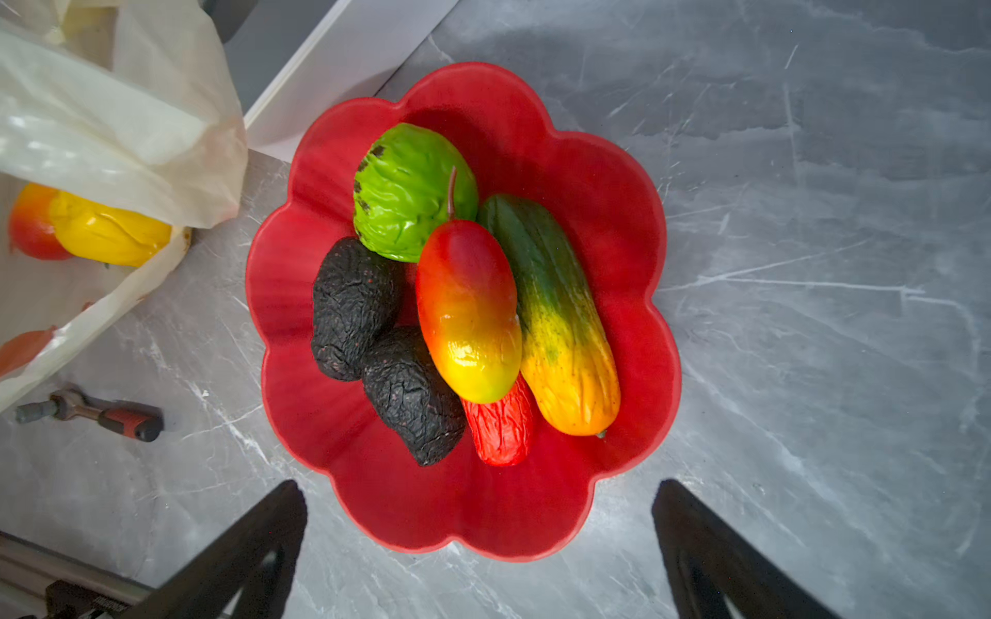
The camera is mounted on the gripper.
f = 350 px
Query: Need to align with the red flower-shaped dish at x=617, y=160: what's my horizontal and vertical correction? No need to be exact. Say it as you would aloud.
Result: Right by three inches; up by three inches.
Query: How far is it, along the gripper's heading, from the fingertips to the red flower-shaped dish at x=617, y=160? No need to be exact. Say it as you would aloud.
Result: Four inches.
